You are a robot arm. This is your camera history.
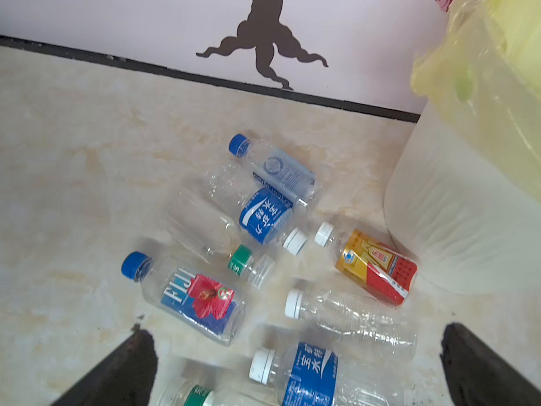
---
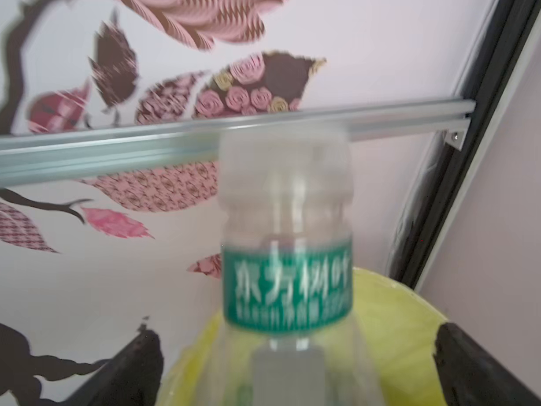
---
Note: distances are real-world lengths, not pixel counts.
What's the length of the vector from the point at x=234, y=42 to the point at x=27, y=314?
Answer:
Just about 40 cm.
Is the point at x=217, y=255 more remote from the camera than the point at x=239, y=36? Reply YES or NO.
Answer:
YES
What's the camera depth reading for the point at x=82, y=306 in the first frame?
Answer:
Roughly 42 cm from the viewpoint.
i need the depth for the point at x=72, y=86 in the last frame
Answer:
Depth: 26 cm.
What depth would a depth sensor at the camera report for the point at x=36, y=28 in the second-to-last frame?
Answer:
Close to 61 cm.
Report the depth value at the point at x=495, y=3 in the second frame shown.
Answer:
Estimated at 28 cm.
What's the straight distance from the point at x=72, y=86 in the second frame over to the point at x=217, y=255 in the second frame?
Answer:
I get 26 cm.
